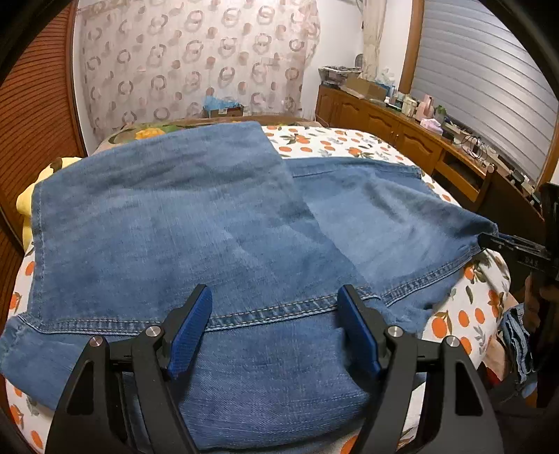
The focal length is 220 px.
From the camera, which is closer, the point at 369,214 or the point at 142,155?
the point at 142,155

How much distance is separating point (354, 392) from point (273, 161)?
0.19 meters

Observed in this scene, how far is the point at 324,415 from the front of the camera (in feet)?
0.22

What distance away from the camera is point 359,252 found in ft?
0.57

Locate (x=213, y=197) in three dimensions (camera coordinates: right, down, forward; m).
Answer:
(-0.049, -0.031, 0.174)

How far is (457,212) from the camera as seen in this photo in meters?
0.20

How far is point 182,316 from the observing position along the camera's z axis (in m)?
0.08

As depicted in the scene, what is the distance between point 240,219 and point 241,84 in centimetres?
207.1

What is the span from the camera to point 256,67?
158.3 cm

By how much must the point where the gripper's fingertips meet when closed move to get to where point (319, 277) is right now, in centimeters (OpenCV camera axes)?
(2.9, -0.8, 0.2)

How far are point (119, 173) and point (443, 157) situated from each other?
1486 millimetres

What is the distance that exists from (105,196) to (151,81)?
199.9 centimetres

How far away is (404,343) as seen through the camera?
2.48 inches

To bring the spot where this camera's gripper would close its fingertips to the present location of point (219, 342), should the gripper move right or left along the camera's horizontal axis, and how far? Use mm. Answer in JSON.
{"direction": "left", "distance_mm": 27}

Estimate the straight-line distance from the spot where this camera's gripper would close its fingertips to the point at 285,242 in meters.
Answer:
0.04

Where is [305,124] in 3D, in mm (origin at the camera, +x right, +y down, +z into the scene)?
(224, -781, 1384)

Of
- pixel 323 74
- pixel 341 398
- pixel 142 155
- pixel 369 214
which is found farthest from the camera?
pixel 323 74

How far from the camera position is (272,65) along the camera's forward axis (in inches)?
63.05

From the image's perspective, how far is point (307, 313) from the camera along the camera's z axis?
4.41 inches

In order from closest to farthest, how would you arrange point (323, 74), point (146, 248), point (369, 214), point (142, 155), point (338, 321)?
point (338, 321) → point (146, 248) → point (142, 155) → point (369, 214) → point (323, 74)

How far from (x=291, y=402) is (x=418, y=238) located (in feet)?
0.65

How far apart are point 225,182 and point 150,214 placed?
0.231ft

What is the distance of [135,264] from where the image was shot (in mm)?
124

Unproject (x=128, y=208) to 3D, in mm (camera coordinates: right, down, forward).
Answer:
(-121, -22, 150)

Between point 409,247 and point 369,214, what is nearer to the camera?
point 409,247

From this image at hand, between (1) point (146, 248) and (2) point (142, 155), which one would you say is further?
(2) point (142, 155)

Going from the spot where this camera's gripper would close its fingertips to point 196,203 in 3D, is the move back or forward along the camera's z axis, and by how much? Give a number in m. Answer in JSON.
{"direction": "forward", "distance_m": 0.036}
